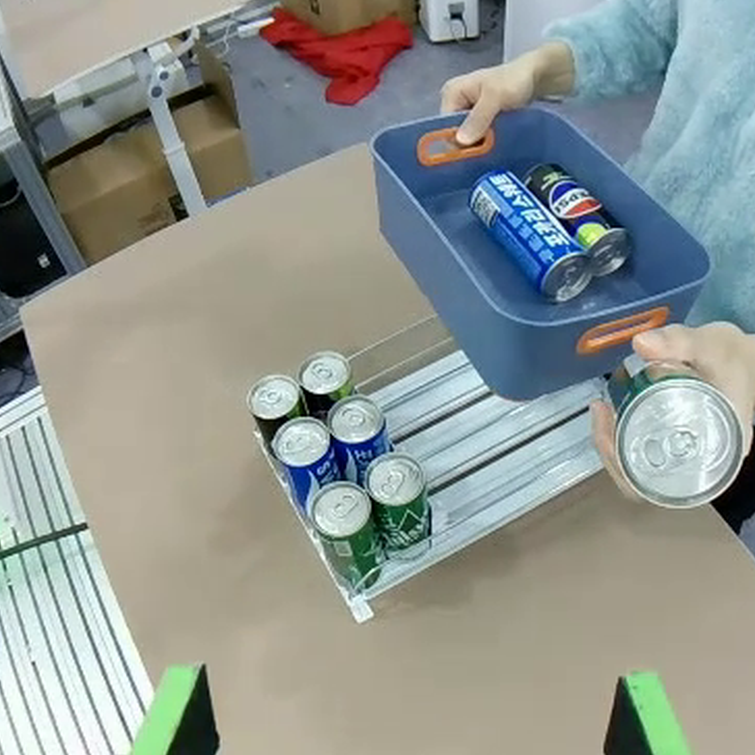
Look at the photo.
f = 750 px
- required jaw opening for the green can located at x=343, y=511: 0.048 metres
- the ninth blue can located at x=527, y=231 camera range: 0.592 metres
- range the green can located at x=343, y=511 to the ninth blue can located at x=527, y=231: 0.282 metres
